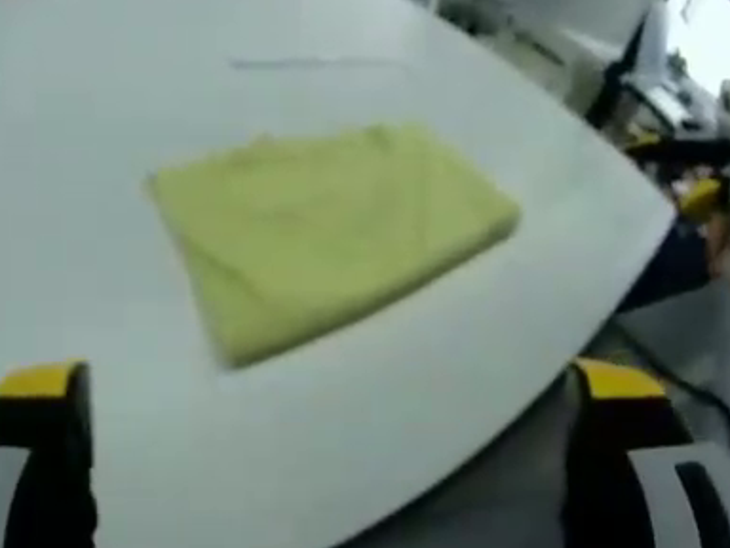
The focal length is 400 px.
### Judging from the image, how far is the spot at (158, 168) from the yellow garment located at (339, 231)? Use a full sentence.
distance from the spot at (158, 168) to the yellow garment located at (339, 231) is roughly 19.4 centimetres

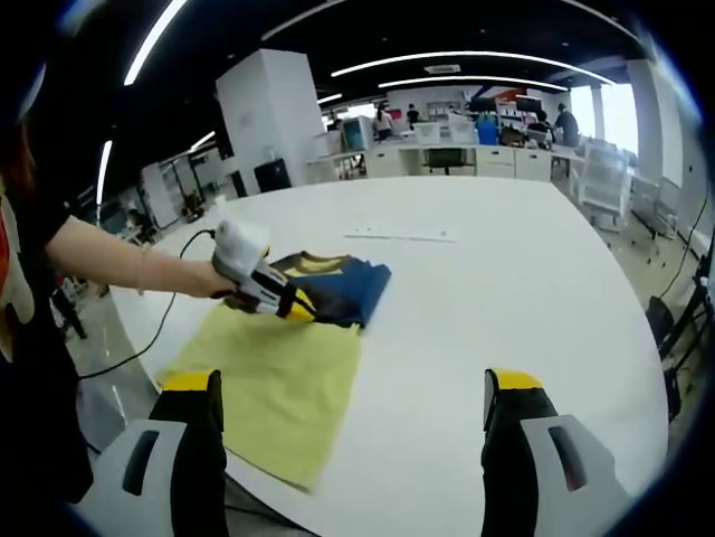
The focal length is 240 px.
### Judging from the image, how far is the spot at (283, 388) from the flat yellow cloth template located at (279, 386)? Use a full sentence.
distance from the spot at (283, 388) to the flat yellow cloth template located at (279, 386) is roughly 0.7 centimetres

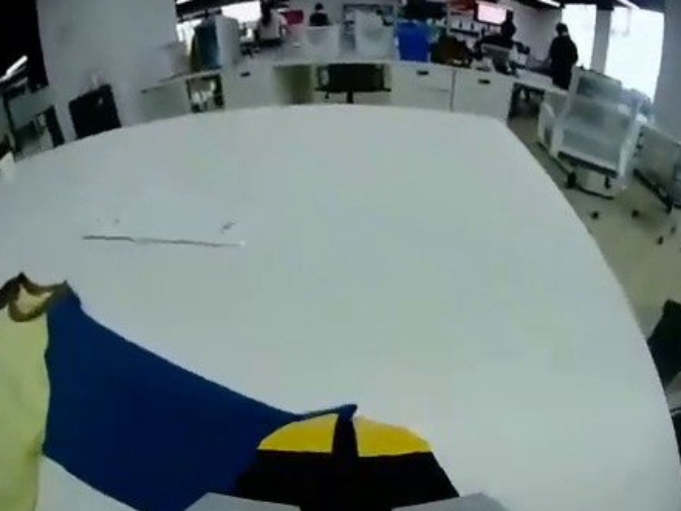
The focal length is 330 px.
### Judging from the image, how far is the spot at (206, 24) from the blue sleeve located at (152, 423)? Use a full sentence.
distance from the spot at (206, 24) to the blue sleeve located at (152, 423) is roughly 248.8 centimetres

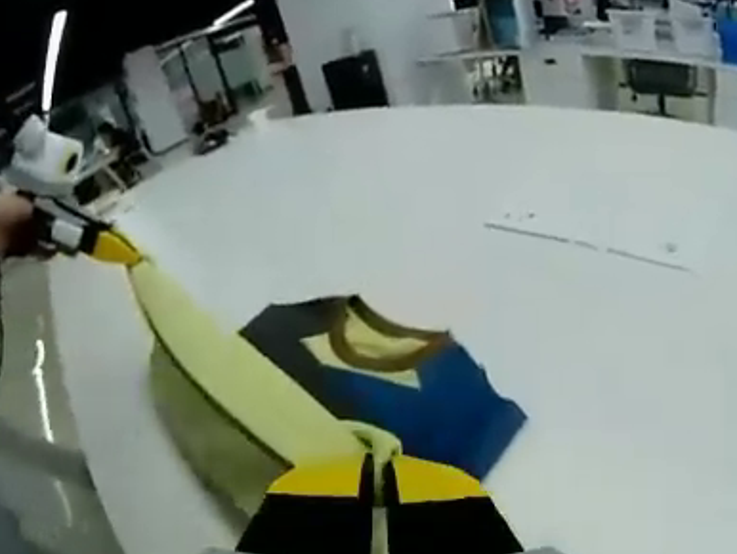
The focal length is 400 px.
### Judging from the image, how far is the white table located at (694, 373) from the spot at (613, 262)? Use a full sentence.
distance from the white table located at (694, 373) to the spot at (613, 262) is roughly 17.4 centimetres

